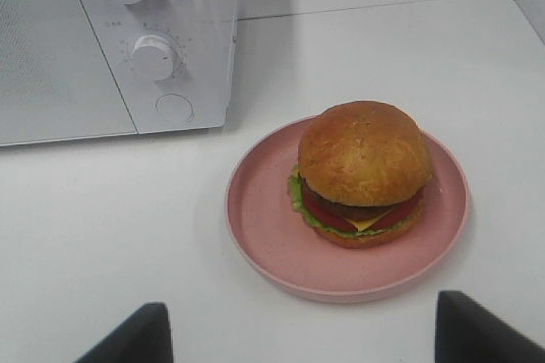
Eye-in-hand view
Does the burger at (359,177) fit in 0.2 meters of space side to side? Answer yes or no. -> Yes
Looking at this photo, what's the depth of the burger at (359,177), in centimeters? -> Approx. 36.9 centimeters
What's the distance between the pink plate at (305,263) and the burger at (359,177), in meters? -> Approx. 0.094 meters
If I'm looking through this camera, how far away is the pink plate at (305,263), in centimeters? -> Approx. 42.0 centimeters
